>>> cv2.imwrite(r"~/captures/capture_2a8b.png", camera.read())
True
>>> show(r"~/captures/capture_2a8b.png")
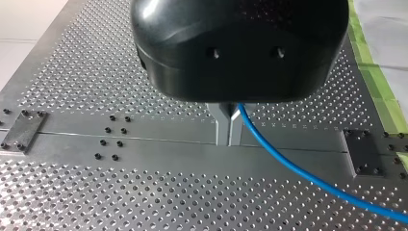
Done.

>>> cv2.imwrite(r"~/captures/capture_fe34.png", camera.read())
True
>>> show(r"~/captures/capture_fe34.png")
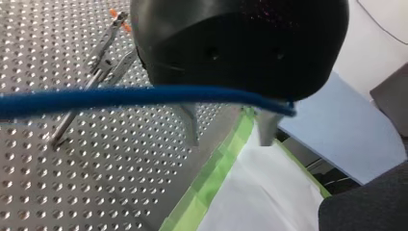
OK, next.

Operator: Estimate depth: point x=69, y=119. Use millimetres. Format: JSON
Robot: {"result_mm": 298}
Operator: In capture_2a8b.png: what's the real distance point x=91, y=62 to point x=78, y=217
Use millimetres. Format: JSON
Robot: {"result_mm": 380}
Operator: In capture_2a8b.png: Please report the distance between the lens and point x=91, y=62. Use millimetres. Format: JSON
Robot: {"result_mm": 686}
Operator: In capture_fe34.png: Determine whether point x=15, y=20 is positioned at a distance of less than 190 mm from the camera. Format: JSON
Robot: {"result": false}
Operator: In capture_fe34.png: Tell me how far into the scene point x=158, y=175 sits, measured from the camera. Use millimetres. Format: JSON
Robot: {"result_mm": 387}
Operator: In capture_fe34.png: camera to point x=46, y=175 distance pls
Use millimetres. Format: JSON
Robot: {"result_mm": 289}
